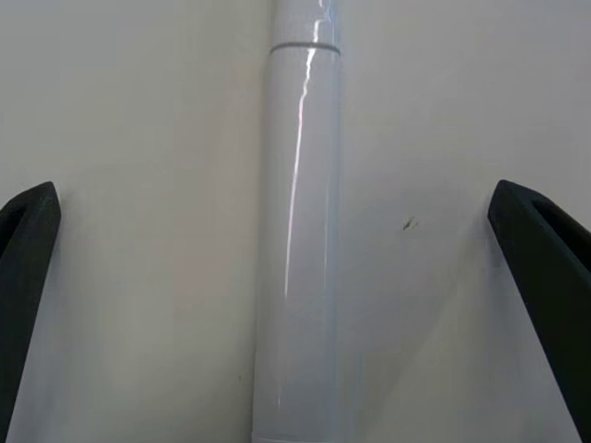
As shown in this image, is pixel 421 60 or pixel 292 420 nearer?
pixel 292 420

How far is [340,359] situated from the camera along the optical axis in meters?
0.123

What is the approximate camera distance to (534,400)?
125mm

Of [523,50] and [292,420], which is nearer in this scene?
[292,420]

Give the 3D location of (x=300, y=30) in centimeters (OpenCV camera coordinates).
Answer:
(0.1, -4.2, 12.6)

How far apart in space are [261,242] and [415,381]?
0.044 metres

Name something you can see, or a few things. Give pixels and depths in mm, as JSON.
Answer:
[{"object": "black marker", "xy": [299, 252], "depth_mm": 119}]

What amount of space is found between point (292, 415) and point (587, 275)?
0.187ft

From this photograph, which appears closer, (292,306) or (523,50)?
(292,306)

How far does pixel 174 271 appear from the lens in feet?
0.410

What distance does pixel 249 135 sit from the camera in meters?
0.134

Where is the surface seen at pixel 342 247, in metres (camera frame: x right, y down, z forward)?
(0.010, 0.006, 0.129)

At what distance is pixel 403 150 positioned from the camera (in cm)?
13.6

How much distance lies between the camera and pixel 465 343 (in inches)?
4.98

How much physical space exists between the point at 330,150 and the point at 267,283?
32 millimetres

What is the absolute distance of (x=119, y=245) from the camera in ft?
0.410

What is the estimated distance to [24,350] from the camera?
9.3 cm

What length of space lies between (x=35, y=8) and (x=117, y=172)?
0.049 meters
